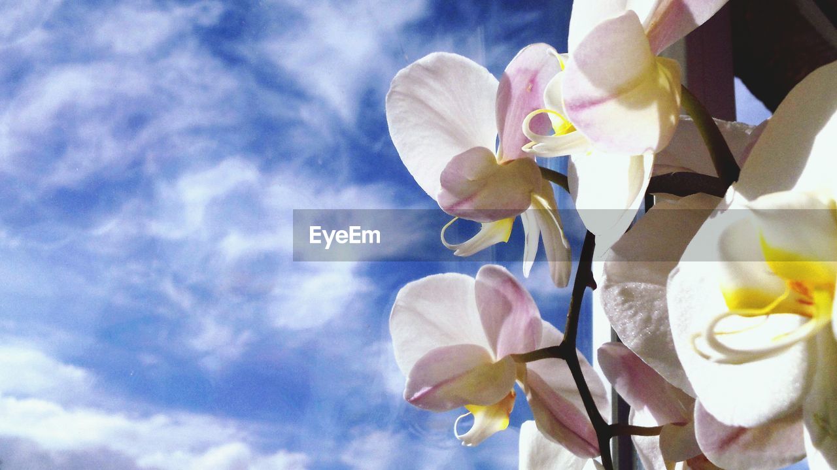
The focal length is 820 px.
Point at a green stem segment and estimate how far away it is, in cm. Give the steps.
Location: (711, 138)
Edges: (684, 86), (735, 180)
Size in the image = sqrt((735 - 684)**2 + (180 - 86)**2) = 107 px
Real size ~ 2.9 cm
Distance from the camera = focal length * real size / size in the image = 820 * 2.9 / 107 = 22.2 cm
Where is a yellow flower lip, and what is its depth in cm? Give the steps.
Location: (486, 419)
Edges: (459, 439), (516, 395)
Size in the image = sqrt((516 - 459)**2 + (439 - 395)**2) = 72 px
Real size ~ 2.6 cm
Distance from the camera = focal length * real size / size in the image = 820 * 2.6 / 72 = 29.6 cm
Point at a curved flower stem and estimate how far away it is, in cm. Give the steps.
Location: (576, 365)
Edges: (584, 236), (609, 469)
Size in the image = sqrt((609 - 584)**2 + (469 - 236)**2) = 234 px
Real size ~ 7.8 cm
Distance from the camera = focal length * real size / size in the image = 820 * 7.8 / 234 = 27.3 cm
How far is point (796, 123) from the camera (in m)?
0.193
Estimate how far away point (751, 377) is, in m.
0.190
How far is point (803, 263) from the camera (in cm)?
18.0
